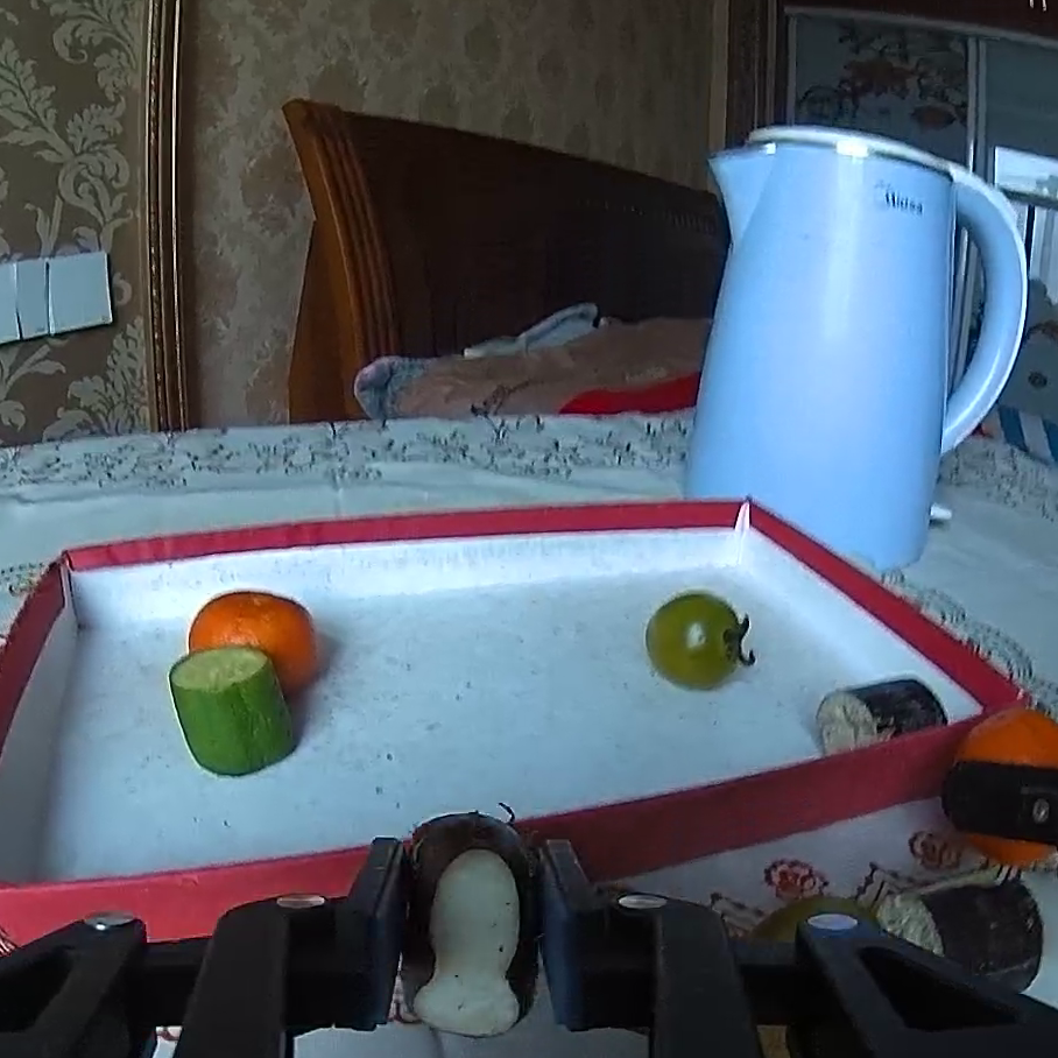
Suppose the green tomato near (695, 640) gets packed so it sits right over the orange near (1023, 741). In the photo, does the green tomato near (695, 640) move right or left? right
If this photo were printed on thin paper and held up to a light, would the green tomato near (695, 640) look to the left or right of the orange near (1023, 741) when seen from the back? right
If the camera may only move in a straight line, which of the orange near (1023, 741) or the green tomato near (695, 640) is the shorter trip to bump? the orange
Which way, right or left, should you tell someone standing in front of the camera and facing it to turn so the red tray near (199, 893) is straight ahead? right
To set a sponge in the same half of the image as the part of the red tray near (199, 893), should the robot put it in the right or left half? left
